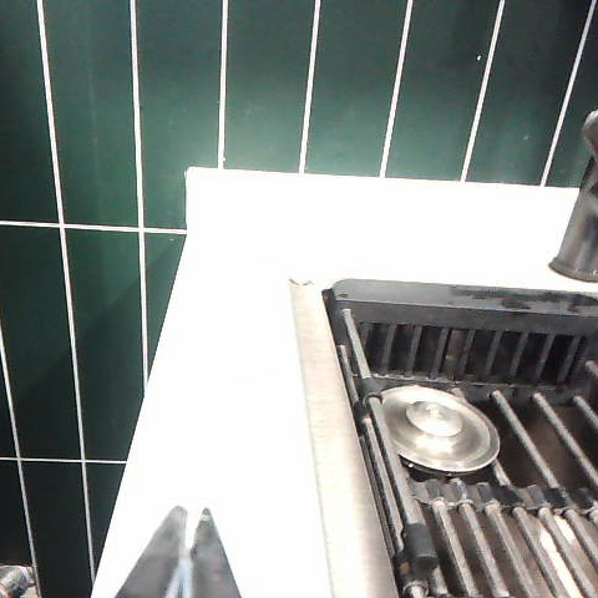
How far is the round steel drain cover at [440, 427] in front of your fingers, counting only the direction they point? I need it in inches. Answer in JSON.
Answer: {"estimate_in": 8.9}
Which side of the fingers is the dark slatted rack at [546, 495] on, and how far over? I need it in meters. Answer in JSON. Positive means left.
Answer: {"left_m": -0.192}
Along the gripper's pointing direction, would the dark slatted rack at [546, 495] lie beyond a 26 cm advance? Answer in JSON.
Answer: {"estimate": false}
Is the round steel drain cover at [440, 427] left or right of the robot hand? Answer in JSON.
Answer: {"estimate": "right"}
